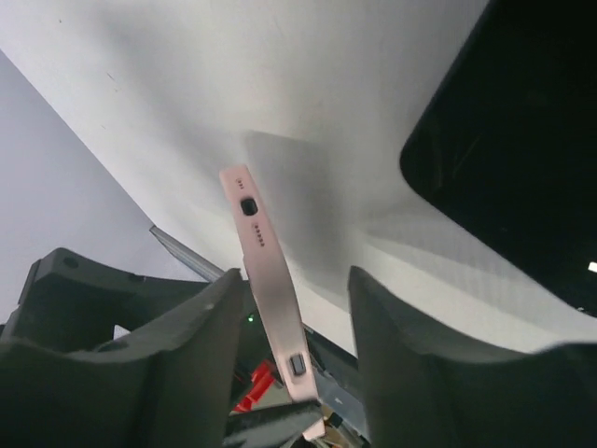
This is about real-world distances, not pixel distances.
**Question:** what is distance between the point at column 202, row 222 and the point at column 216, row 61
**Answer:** Around 23.0 centimetres

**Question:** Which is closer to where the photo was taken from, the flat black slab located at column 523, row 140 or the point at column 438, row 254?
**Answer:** The flat black slab located at column 523, row 140

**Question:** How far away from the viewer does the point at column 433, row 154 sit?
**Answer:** Around 9.4 centimetres

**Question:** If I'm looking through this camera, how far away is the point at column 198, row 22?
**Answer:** Around 12.7 centimetres

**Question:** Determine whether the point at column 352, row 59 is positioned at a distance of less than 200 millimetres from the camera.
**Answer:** Yes

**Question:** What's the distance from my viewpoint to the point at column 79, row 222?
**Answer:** Around 58.6 centimetres

